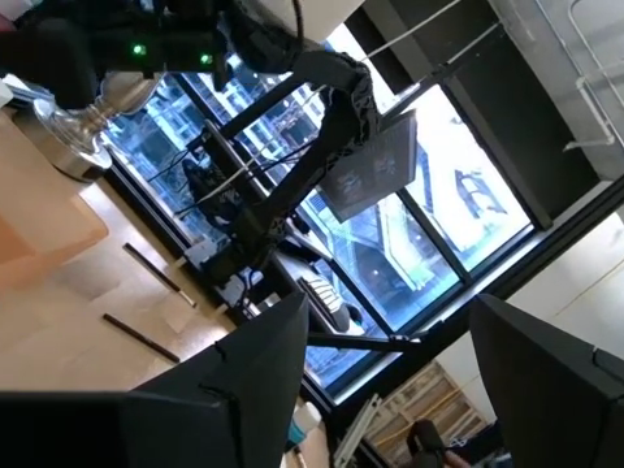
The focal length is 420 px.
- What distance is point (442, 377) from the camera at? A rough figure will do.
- The camera sees point (442, 377) at a depth of 352cm.
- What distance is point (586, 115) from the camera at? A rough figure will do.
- The camera sees point (586, 115) at a depth of 318cm.
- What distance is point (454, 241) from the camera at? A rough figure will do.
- The camera sees point (454, 241) at a depth of 353cm.
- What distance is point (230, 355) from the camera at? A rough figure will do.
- The camera sees point (230, 355) at a depth of 7cm.
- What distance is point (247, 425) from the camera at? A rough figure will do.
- The camera sees point (247, 425) at a depth of 6cm.
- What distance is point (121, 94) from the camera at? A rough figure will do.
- The camera sees point (121, 94) at a depth of 63cm.
